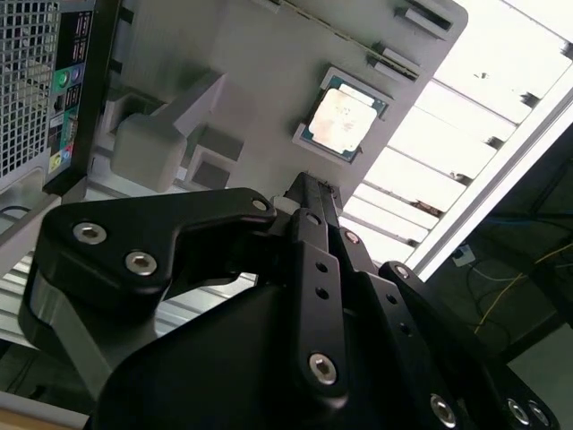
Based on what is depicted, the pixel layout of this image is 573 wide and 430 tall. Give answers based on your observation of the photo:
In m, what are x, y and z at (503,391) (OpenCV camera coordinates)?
(0.050, 0.041, 0.080)

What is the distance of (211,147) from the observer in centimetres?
27.3

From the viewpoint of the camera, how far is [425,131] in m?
0.298

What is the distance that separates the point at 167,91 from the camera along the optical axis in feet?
0.929

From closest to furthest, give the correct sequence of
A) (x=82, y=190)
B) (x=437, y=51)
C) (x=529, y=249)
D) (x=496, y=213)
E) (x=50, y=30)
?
(x=50, y=30)
(x=437, y=51)
(x=82, y=190)
(x=496, y=213)
(x=529, y=249)

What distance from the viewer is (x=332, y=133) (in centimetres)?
28.1

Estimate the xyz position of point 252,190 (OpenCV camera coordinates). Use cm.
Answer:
(-1.1, -0.8, 11.9)

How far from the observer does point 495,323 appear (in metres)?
1.571

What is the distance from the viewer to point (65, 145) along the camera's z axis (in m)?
0.286

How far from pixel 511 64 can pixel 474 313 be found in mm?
1546

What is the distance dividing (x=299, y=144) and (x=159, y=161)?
0.483ft

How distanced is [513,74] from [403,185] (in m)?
0.120

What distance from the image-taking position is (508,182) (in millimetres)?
318

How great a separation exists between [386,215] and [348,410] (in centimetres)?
29.5

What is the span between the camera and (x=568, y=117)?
0.937ft

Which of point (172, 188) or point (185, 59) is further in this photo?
point (172, 188)

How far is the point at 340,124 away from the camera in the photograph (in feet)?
0.906

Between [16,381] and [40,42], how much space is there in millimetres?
2320

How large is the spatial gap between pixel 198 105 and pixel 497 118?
0.790 feet

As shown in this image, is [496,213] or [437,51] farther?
[496,213]

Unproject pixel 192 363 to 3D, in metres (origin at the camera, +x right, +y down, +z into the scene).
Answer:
(-0.016, 0.026, 0.061)

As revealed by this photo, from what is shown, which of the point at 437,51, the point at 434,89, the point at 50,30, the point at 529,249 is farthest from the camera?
the point at 529,249

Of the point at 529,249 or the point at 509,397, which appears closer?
the point at 509,397
